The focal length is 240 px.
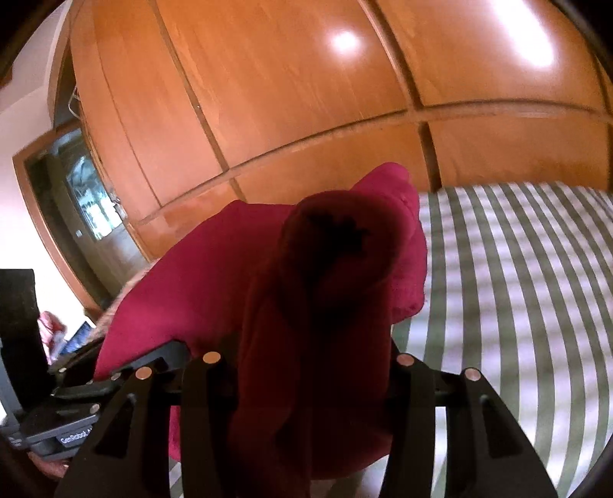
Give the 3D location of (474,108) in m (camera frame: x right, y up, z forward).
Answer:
(0.239, 0.209, 0.217)

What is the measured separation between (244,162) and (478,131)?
1.395ft

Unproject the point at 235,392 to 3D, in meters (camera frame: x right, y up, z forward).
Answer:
(-0.022, -0.043, 0.063)

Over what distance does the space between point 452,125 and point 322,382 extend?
358mm

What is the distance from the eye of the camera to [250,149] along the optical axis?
1.360ft

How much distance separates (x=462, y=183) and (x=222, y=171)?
0.469m

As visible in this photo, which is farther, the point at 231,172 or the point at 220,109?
the point at 231,172

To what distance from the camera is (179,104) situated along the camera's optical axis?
0.398 meters

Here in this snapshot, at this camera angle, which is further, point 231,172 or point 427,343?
point 231,172

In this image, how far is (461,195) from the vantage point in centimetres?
25.3

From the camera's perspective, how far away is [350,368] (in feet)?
0.214

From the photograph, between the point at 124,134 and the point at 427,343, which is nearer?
the point at 427,343

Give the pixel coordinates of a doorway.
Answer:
(73, 192)

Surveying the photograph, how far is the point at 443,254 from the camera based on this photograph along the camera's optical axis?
20.2 cm

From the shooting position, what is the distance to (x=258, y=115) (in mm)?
366

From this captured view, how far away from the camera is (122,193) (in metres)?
0.700

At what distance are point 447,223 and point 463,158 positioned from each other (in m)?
0.137

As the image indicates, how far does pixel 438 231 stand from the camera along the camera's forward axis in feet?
0.752
